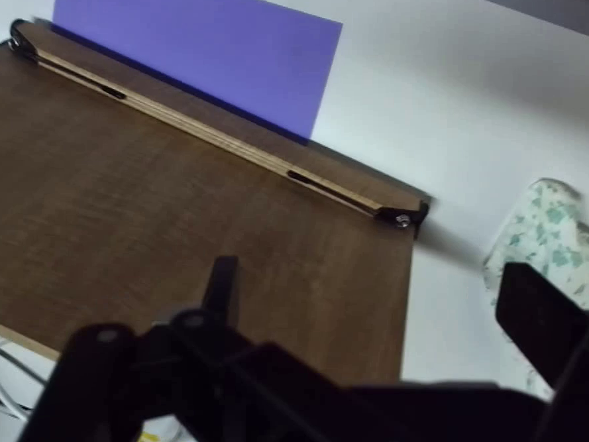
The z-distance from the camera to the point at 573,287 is 42.2 centimetres.
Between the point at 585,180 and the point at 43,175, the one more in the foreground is the point at 43,175.
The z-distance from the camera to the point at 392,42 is 42.1 centimetres.
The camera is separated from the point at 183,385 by 11.5 centimetres.
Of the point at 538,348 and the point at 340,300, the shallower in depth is the point at 538,348.
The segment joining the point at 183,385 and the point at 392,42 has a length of 37.9 centimetres.
